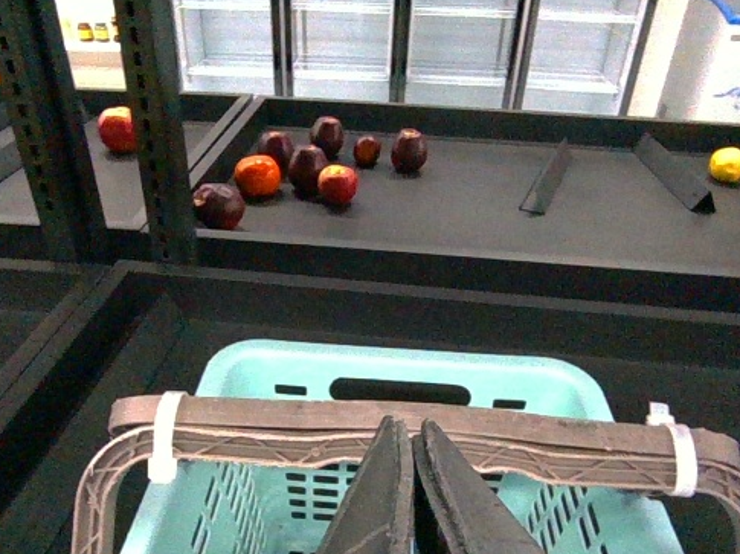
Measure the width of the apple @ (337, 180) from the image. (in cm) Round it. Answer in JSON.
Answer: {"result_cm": 7}
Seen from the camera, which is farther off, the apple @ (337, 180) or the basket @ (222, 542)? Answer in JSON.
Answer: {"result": "apple"}
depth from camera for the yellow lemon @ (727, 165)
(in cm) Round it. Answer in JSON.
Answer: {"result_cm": 126}
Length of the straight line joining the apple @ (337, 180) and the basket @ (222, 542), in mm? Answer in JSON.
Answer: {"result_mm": 827}
